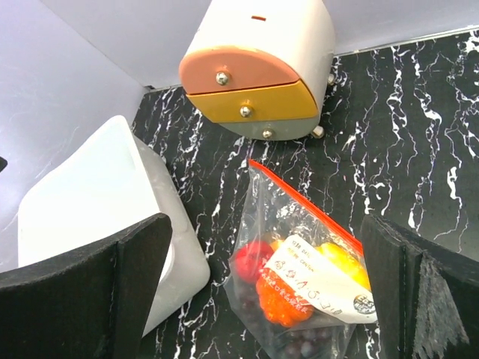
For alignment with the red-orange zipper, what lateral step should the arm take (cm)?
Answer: 1.0cm right
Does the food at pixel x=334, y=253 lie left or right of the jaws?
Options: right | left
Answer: right
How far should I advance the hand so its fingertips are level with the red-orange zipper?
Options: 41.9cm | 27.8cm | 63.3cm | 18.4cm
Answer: 18.4cm
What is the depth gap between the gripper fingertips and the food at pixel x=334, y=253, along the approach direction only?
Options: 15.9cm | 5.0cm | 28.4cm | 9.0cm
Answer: 9.0cm
